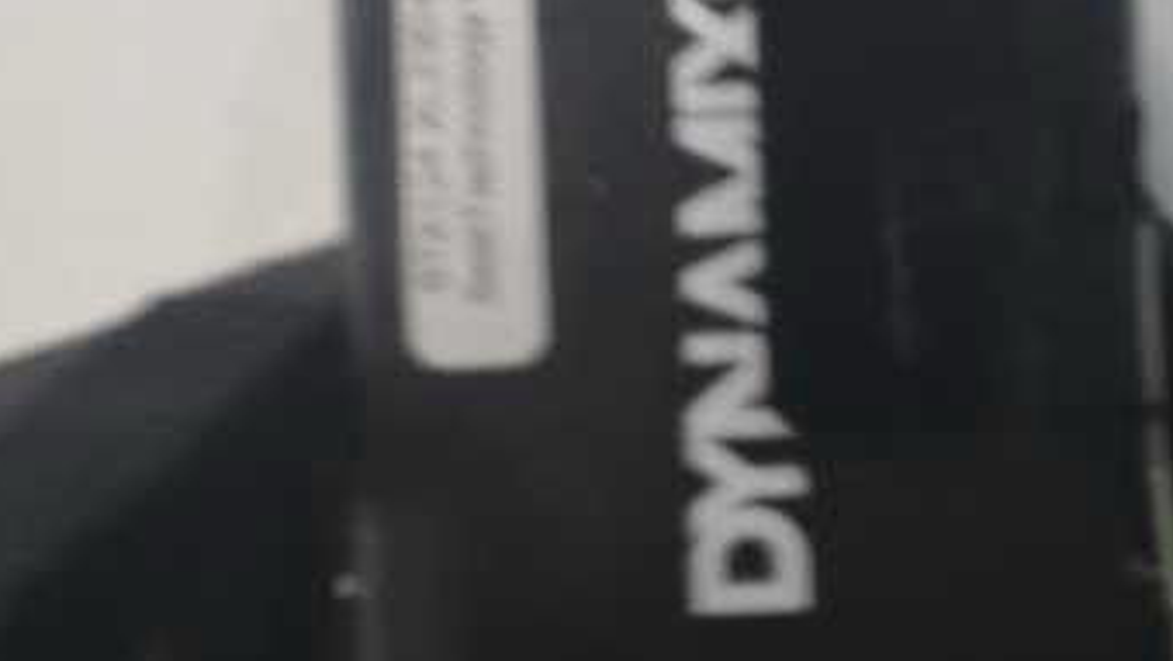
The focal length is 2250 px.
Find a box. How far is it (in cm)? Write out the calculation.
Pixel: (762, 406)
Edge pixels: (356, 237), (1140, 201)
Size in the image = sqrt((1140 - 356)^2 + (237 - 201)^2) = 785 px
Actual size: about 4.6 cm
Depth = focal length * actual size / size in the image = 2250 * 4.6 / 785 = 13.2 cm
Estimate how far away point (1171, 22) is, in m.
0.184
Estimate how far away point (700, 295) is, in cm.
13.1
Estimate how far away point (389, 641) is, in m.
0.140
